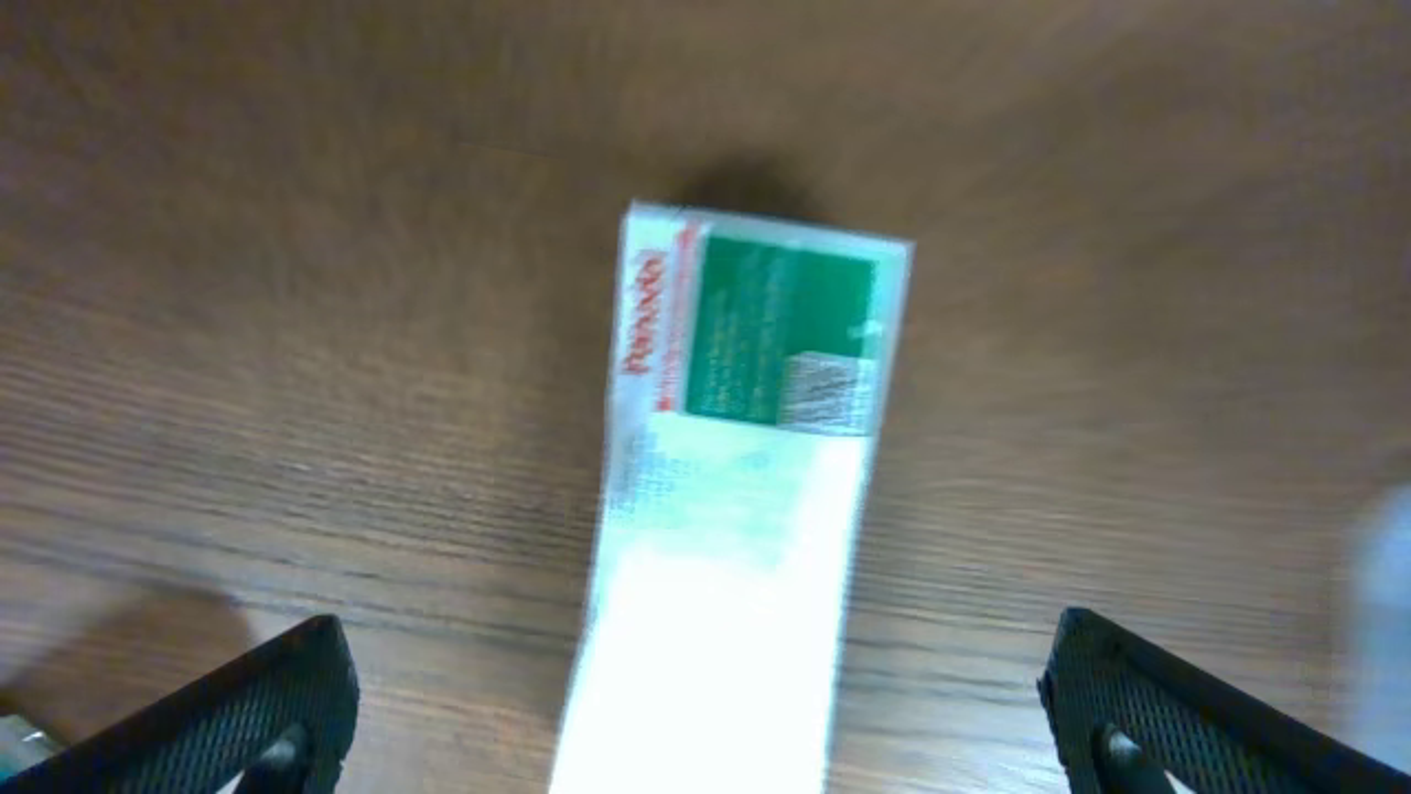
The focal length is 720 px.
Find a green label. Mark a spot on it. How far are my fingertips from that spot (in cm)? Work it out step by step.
Where the fingertips would meet: pixel (699, 652), depth ≈ 9.5 cm
Green label: pixel (785, 349), depth ≈ 13.0 cm
Ahead = object depth − fingertip depth = 13.0 − 9.5 = 3.5 cm
Right of the fingertips ≈ 1.5 cm
Down from the fingertips ≈ -4.3 cm
Total distance = √(ahead² + right² + down²) = √(3.5² + 1.5² + (-4.3)²) = 5.7 cm
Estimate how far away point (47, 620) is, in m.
0.160
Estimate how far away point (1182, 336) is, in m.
0.165
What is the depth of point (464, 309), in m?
0.160
